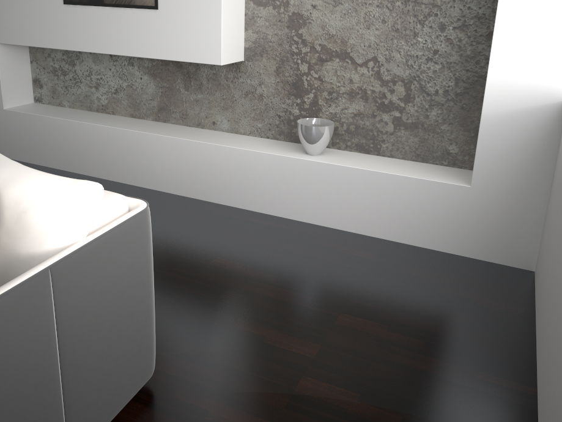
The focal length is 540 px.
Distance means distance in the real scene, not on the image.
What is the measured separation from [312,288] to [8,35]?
2.84m

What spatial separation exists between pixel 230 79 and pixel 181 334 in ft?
5.88

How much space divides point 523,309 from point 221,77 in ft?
7.09

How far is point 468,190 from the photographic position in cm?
275

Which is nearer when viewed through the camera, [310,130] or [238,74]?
[310,130]

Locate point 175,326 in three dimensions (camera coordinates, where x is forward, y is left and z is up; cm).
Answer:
(222, 42, -46)

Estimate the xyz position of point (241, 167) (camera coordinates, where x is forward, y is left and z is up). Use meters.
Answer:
(3.25, 0.24, 0.27)

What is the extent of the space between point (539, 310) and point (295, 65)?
1836mm

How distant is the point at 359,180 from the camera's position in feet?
9.74

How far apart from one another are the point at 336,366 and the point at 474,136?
5.10 ft

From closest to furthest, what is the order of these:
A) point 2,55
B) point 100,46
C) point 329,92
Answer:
point 329,92
point 100,46
point 2,55

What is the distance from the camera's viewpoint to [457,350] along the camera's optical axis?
2.15 metres

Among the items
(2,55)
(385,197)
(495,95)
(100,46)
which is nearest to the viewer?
(495,95)

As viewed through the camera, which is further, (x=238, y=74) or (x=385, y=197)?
(x=238, y=74)

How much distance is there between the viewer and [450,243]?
289 centimetres

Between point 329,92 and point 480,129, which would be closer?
point 480,129

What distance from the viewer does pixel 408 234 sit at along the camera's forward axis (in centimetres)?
296

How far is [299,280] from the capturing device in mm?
2587

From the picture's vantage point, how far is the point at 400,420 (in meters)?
1.81

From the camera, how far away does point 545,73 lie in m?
2.42

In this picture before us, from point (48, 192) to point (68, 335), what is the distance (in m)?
0.37

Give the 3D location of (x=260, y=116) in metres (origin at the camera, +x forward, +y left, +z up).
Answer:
(3.39, 0.13, 0.60)

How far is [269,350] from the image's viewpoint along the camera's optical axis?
2104 millimetres
